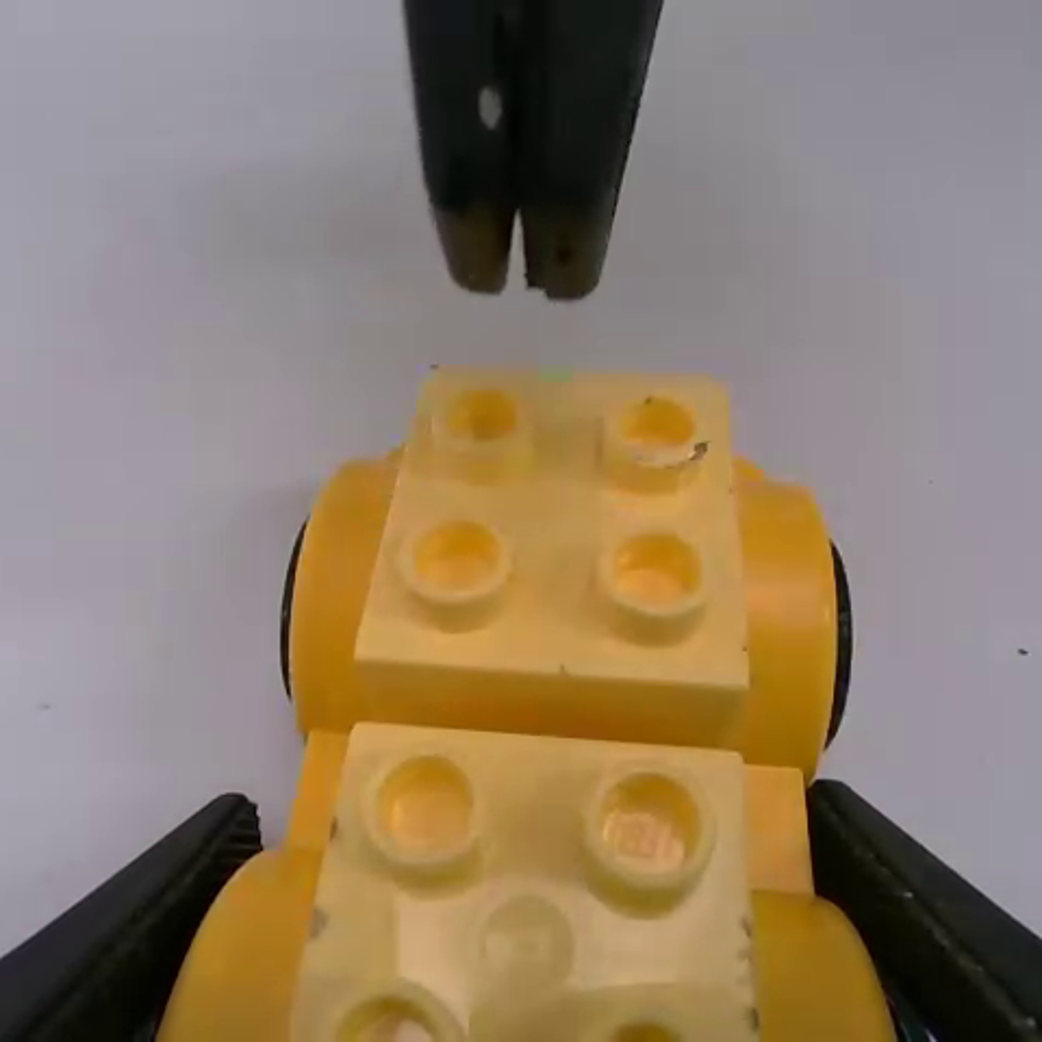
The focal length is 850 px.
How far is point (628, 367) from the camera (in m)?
0.144
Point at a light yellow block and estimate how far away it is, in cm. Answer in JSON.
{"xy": [526, 888], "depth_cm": 6.2}
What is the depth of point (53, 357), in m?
0.148
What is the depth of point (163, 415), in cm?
14.0
